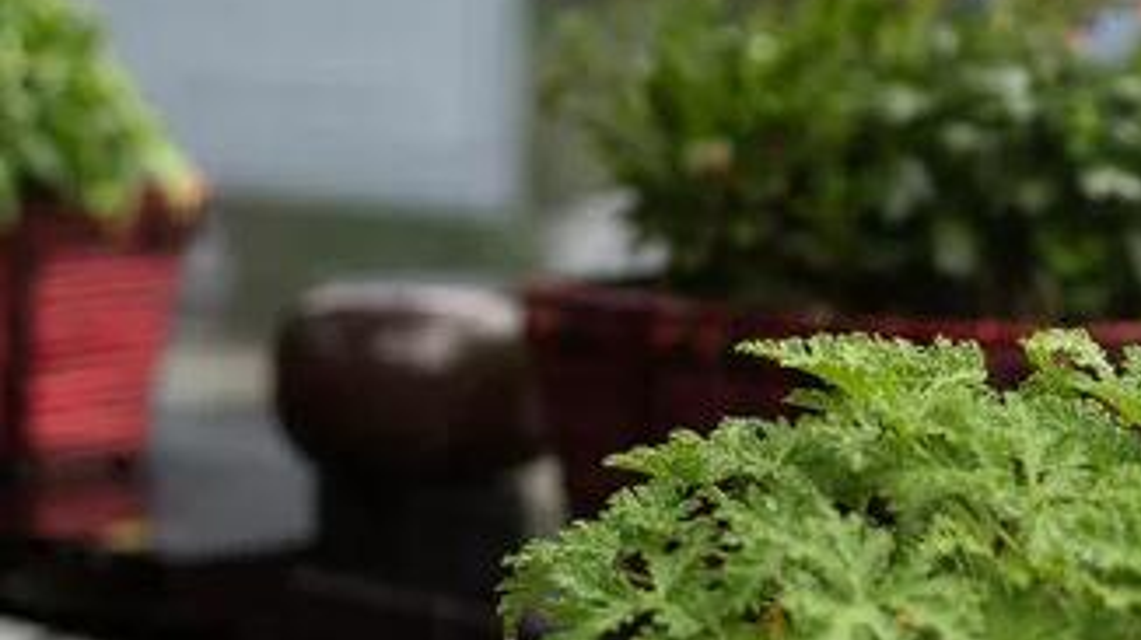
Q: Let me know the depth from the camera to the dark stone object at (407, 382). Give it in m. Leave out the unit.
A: 3.07
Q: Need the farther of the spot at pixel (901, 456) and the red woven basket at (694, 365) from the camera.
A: red woven basket at (694, 365)
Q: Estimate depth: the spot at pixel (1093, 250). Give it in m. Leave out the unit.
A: 2.76
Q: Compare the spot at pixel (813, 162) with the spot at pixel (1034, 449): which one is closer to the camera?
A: spot at pixel (1034, 449)
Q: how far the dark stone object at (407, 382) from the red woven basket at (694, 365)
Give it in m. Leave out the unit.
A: 0.45
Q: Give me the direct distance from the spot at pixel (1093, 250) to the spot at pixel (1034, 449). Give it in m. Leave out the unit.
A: 1.07
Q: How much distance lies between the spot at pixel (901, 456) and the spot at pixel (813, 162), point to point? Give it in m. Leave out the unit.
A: 1.07
